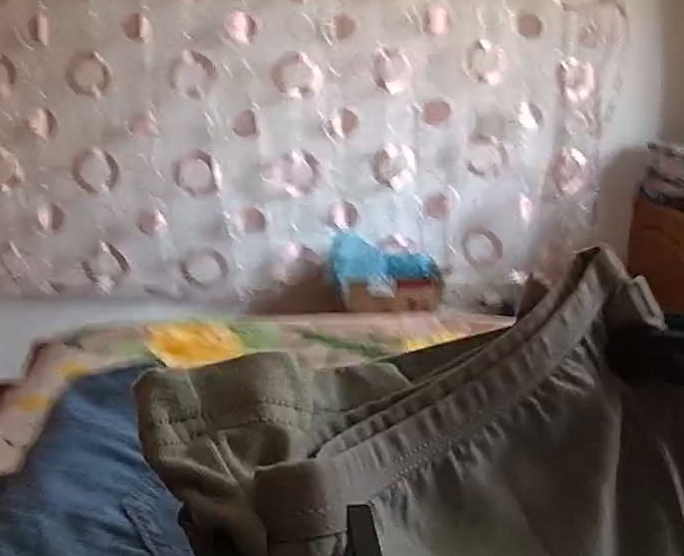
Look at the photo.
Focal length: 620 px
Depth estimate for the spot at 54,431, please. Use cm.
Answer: 25.6
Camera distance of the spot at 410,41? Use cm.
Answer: 189.4
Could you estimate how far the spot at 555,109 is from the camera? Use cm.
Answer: 198.9
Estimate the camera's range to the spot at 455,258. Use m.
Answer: 2.085
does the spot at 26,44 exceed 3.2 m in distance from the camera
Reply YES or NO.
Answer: NO.
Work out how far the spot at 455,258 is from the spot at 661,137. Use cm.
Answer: 93.7
